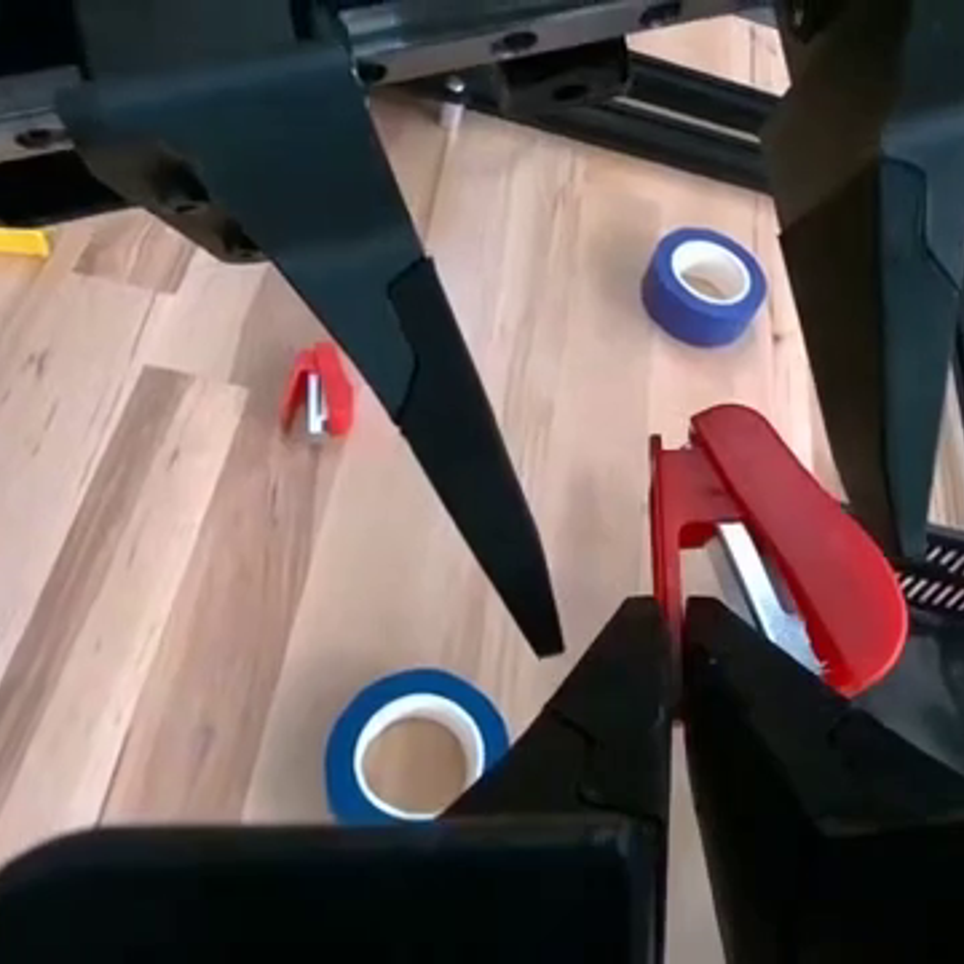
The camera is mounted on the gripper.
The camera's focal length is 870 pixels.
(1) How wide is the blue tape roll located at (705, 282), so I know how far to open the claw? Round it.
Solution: 2 in, roughly.
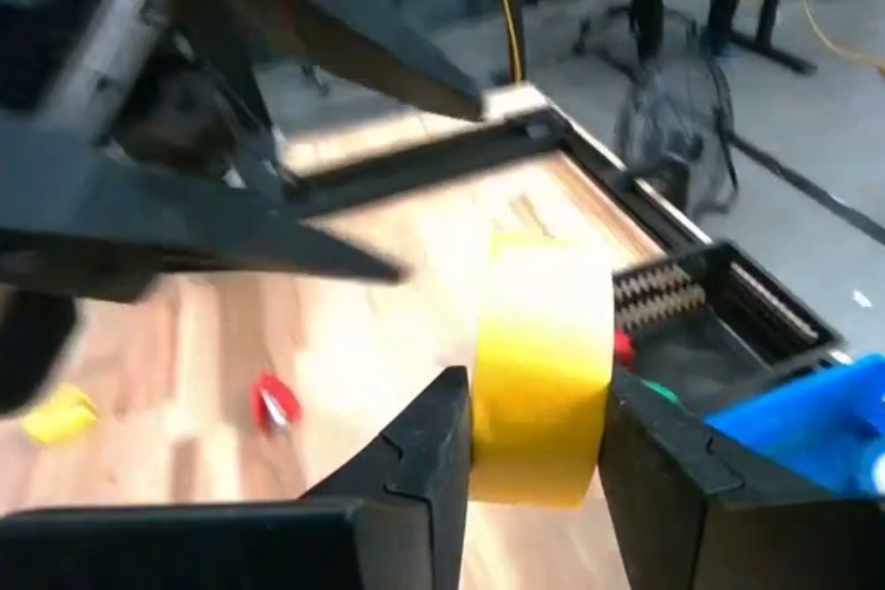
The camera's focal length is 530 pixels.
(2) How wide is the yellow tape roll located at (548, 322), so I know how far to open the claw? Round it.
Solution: 1 in, roughly.
